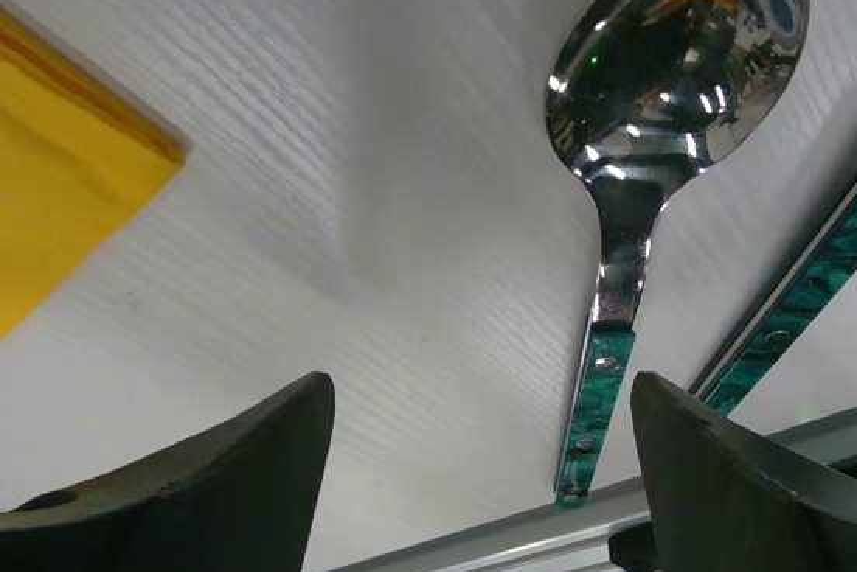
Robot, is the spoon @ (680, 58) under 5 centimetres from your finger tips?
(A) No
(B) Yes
(A) No
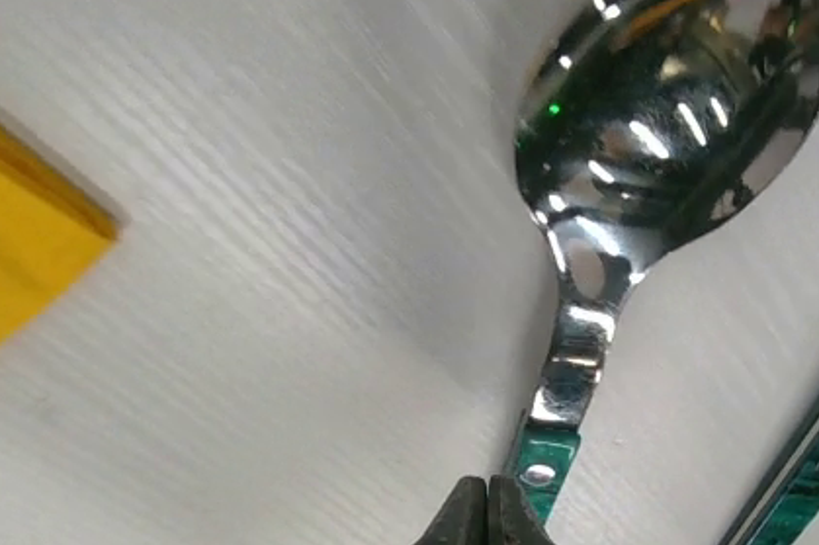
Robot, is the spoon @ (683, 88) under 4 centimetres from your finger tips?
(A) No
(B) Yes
(A) No
